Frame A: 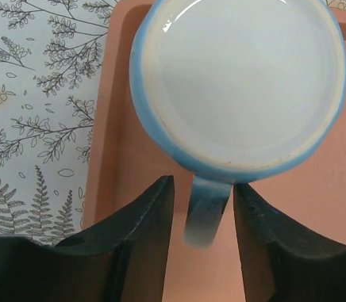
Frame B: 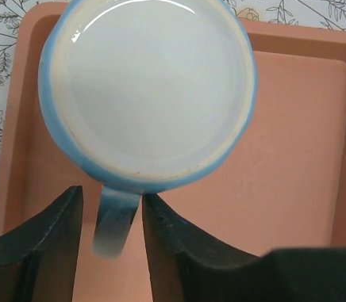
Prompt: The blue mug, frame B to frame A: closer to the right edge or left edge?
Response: right edge

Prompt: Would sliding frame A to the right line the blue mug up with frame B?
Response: no

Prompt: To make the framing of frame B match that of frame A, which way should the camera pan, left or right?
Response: left

